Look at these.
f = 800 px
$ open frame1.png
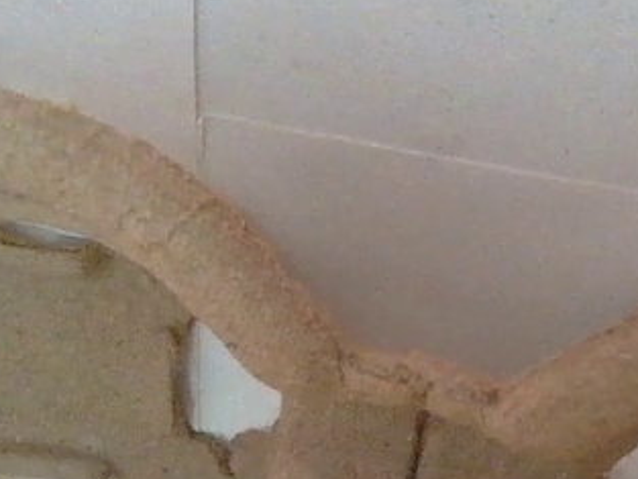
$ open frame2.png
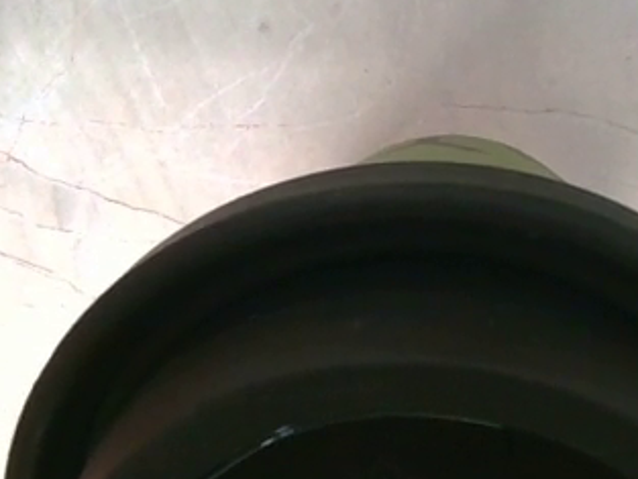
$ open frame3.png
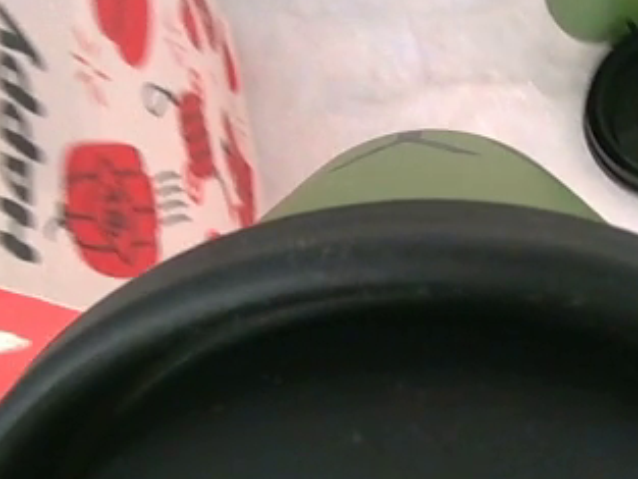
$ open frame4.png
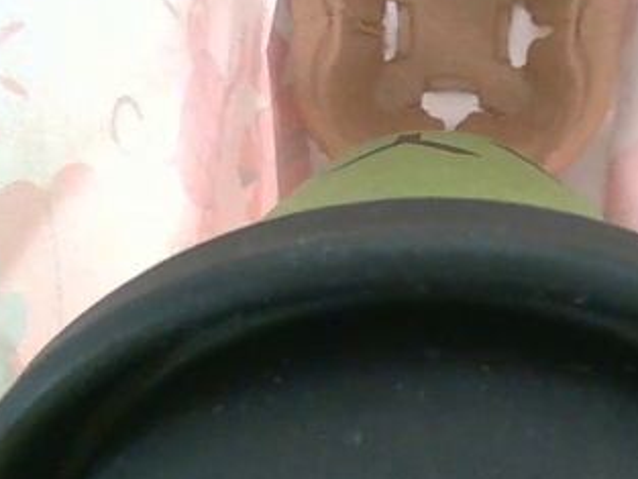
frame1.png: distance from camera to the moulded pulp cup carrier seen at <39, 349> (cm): 11.7
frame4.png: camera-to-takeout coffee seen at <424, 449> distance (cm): 4.9
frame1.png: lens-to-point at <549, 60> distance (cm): 9.2
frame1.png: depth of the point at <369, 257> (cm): 10.6
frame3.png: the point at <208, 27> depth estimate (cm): 42.4
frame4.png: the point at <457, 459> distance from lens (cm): 4.8
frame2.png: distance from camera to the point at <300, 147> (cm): 18.0
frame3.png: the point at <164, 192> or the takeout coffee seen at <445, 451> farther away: point at <164, 192>
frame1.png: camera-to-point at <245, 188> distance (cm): 10.6
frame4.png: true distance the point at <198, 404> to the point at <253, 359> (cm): 0.5
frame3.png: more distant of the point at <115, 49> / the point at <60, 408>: point at <115, 49>
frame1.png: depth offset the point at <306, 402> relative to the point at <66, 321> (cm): -3.0
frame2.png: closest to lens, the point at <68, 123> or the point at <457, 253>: point at <457, 253>
